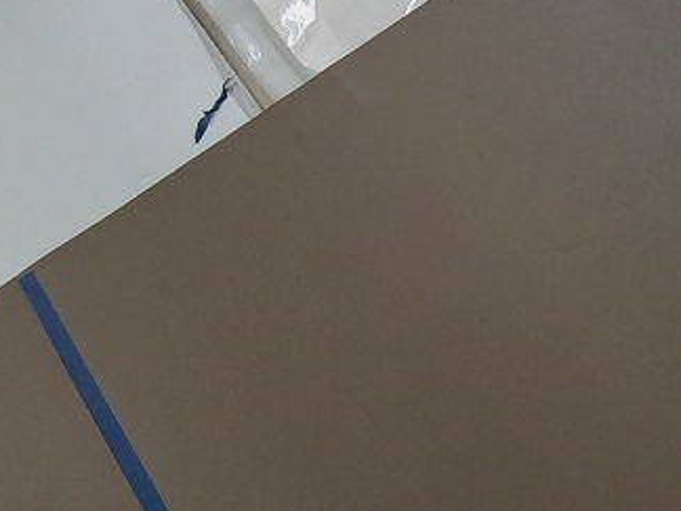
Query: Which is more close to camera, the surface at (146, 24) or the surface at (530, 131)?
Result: The closer one is the surface at (530, 131).
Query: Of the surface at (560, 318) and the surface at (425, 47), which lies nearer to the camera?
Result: The surface at (560, 318) is nearer the lens.
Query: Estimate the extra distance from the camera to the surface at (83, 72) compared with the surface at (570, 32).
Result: 0.220m.
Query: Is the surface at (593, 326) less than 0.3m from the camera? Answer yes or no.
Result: No.
